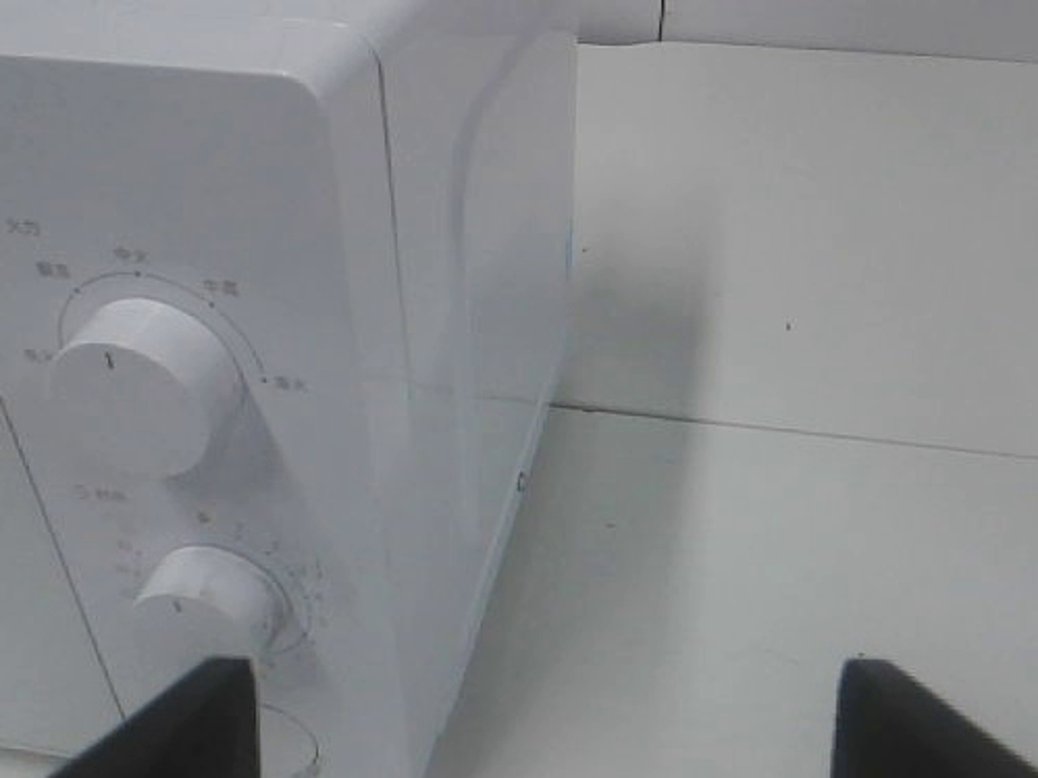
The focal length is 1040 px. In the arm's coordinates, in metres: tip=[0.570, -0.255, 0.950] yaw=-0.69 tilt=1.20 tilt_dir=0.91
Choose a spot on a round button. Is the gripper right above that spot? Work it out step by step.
Round button: at (144, 383)
Going straight down, the gripper lands: below the picture
Error right in the picture ≈ -0.086 m
Error up in the picture ≈ 0.106 m
Picture right, in the arm's axes = (cos(yaw), sin(yaw)) = (cos(-0.69), sin(-0.69)) = (0.771, -0.637)
Picture up, in the arm's axes = (-sin(yaw), cos(yaw)) = (0.637, 0.771)
Move = error right × picture right + error up × picture up = -0.086 × (0.771, -0.637) + 0.106 × (0.637, 0.771) = (0.001, 0.137) m
Target = tip + move = (0.570, -0.255) + (0.001, 0.137) = (0.571, -0.118) m
Distance to move = √(0.001² + 0.137²) = 0.137 m
Lined up (within 0.02 m)? 0.137 ≥ 0.02, so no
